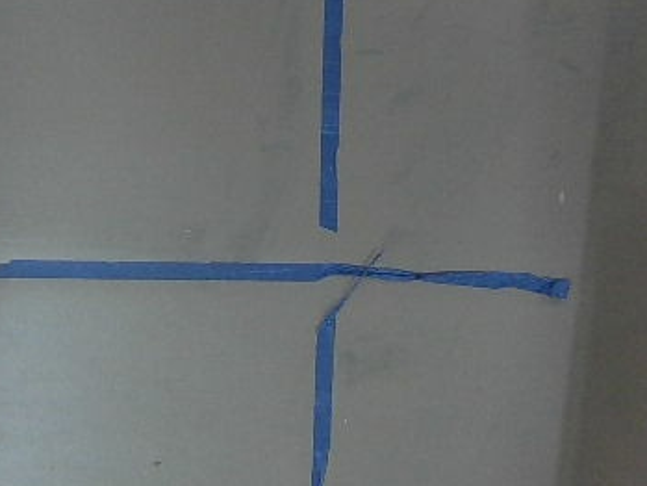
The z-distance from the camera to the spot at (6, 303) is 46 centimetres.
The distance from the camera to the spot at (67, 201) is 45 centimetres.
Measured point to point, the spot at (397, 355) and the spot at (6, 303) are 22 centimetres apart.
